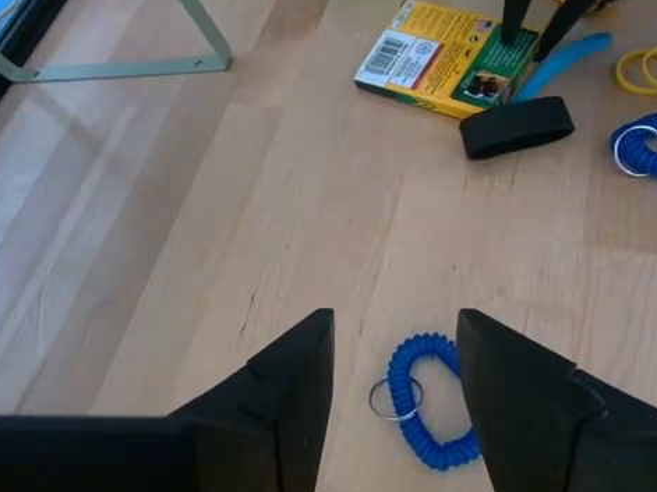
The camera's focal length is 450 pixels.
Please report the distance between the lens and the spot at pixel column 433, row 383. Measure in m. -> About 0.204 meters
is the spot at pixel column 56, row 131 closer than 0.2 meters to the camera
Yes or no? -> No
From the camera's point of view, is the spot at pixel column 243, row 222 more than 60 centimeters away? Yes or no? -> No
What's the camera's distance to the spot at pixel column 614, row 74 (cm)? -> About 24.2 centimeters
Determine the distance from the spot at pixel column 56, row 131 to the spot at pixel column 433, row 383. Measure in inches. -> About 13.8 inches
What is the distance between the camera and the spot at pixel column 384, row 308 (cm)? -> About 22.7 centimeters
